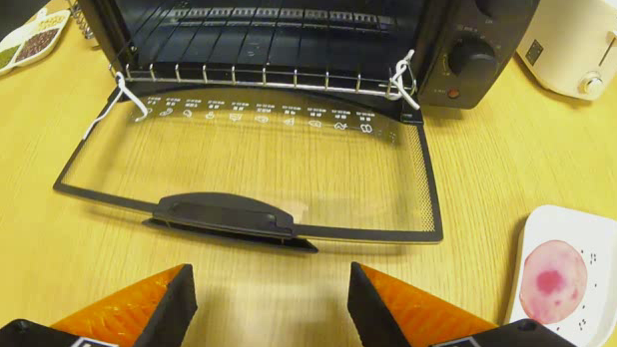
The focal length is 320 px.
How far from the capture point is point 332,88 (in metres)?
0.225

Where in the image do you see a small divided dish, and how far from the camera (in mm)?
(28, 45), 278 mm

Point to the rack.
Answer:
[260,45]

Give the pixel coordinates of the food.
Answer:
(552,280)

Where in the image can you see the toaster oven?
(290, 10)

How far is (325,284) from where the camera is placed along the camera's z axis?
18.3 cm

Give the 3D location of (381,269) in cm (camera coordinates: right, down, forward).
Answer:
(4.7, 7.0, 19.1)

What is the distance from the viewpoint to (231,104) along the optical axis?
259 millimetres

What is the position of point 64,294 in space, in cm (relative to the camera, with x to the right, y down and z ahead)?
(-15.8, 10.1, 15.3)

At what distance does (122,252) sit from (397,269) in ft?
0.580

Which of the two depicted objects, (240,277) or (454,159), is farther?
(454,159)

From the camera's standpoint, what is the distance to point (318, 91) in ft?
0.764

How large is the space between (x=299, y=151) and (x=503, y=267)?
18.6 cm

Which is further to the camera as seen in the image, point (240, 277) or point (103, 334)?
point (240, 277)

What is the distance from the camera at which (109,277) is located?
168 mm

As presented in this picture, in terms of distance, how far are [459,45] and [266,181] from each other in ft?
0.566

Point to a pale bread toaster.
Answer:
[579, 41]

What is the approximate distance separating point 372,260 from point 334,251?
0.083 ft

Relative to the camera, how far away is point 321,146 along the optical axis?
0.242 m

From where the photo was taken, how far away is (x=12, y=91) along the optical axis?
251 mm

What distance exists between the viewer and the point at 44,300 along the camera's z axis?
146mm

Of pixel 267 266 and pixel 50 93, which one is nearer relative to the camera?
pixel 267 266

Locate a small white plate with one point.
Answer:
[605,249]
